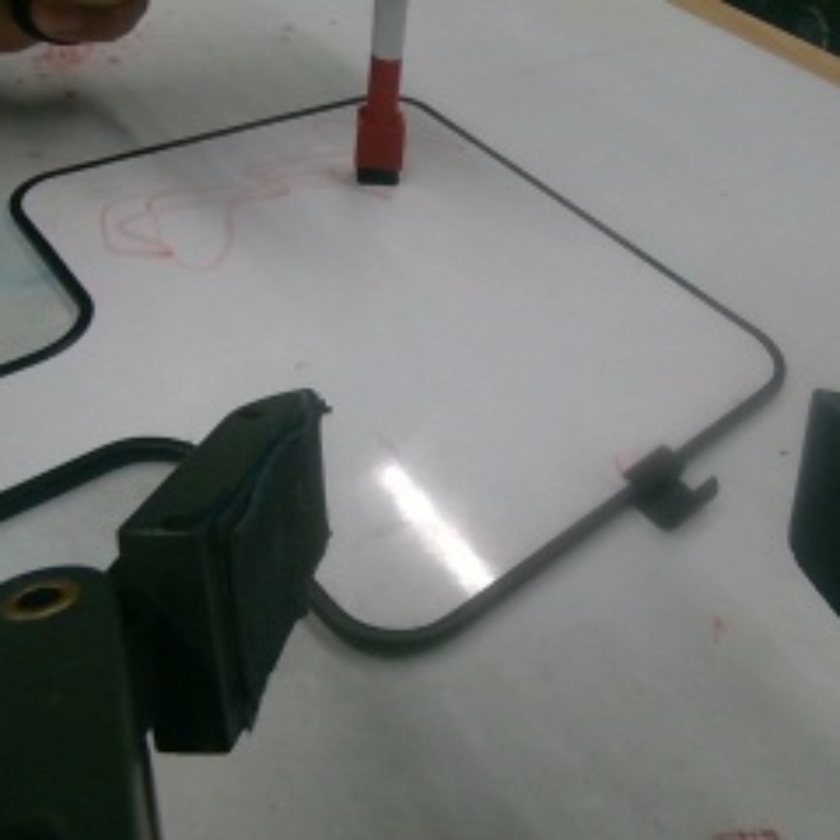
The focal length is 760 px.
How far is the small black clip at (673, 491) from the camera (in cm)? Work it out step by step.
True size ≈ 1.9 cm
Edges: (640, 458), (694, 512)
Size in pixels = √((694 - 640)² + (512 - 458)²) = 76 px
Distance = focal length · true size / size in pixels = 760 · 1.9 / 76 = 19.0 cm
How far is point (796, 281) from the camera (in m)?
0.270
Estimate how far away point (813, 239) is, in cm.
29.2
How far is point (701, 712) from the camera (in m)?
0.156
